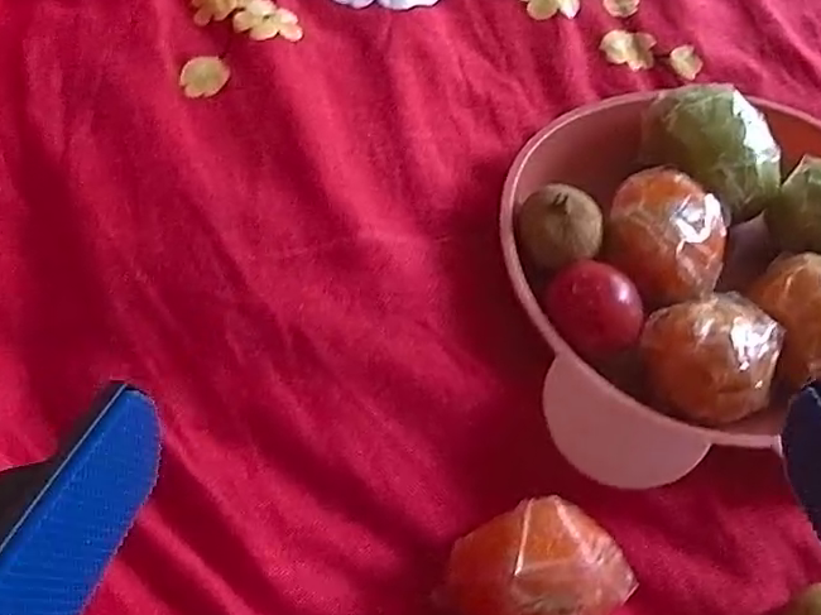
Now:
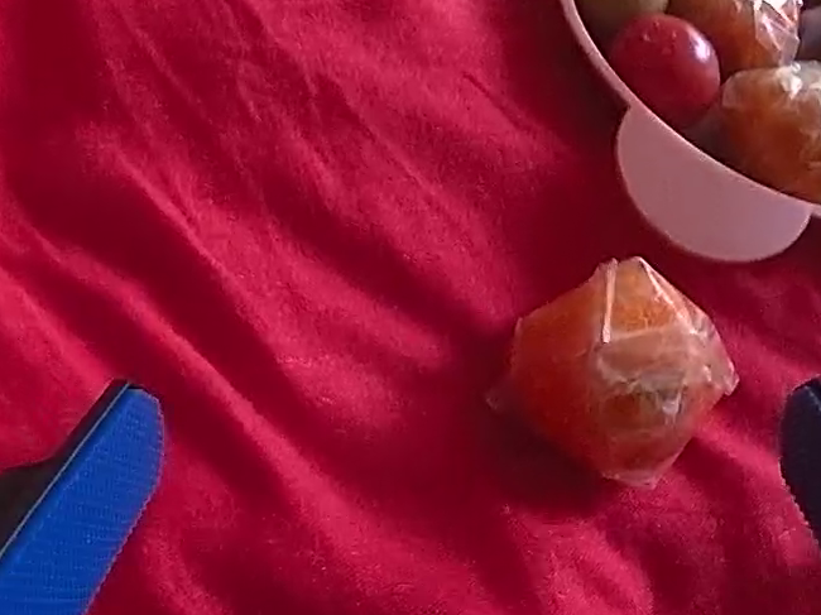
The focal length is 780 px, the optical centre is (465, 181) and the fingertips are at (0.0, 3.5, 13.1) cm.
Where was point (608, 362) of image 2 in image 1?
[520, 587]
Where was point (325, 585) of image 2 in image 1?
out of view
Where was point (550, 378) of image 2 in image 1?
[477, 591]
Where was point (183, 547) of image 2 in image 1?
out of view
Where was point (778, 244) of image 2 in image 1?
[681, 470]
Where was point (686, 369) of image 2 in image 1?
[582, 592]
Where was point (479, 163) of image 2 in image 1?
[428, 403]
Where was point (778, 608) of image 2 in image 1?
out of view
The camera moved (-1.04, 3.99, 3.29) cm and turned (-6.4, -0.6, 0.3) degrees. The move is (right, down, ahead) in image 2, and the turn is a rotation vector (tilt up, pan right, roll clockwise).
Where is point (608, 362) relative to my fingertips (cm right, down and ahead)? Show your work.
Same point in image 1: (520, 587)
Lens distortion: too large to triangulate
Depth ≈ 12.8 cm
Right of the camera = (x - centre x) × depth / focal length = (608 - 465) × 12.8 / 780 = 2.3 cm
Down from the camera = (y - centre y) × depth / focal length = (362 - 181) × 12.8 / 780 = 3.0 cm
Offset = (right, down, depth) - fingertips = (2.3, 3.0, 12.8) - (0.0, 3.5, 13.1) = (2.3, -0.5, -0.3) cm
Between the fingers? maybe
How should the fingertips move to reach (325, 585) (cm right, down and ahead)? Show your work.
Same point in image 1: out of view, so can't triangulate
Depth ≈ 11.6 cm
Right of the camera ≈ -2.3 cm
Down from the camera ≈ 6.7 cm
Offset = (right, down, depth) - fingertips = (-2.3, 6.7, 11.6) - (0.0, 3.5, 13.1) = (-2.3, 3.2, -1.5) cm
Between the fingers? no
